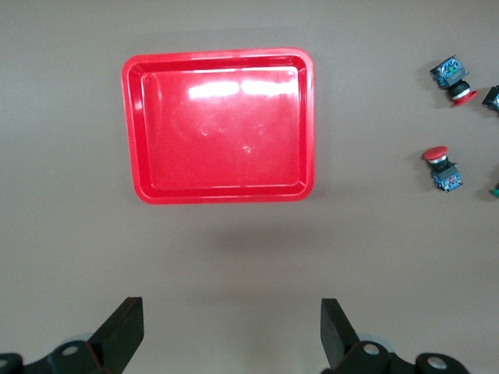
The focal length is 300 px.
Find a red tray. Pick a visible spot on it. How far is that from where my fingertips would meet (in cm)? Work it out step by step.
Where the fingertips would meet: at (232, 304), depth ≈ 16.4 cm
Red tray: at (219, 125), depth ≈ 56.3 cm
Ahead = object depth - fingertip depth = 56.3 - 16.4 = 39.9 cm
Right of the fingertips ≈ -5.0 cm
Down from the fingertips ≈ -18.2 cm
Total distance = √(ahead² + right² + down²) = √(39.9² + (-5.0)² + (-18.2)²) = 44.1 cm
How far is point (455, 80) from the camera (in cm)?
50.4
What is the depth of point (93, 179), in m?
0.598
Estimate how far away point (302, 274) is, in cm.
62.6
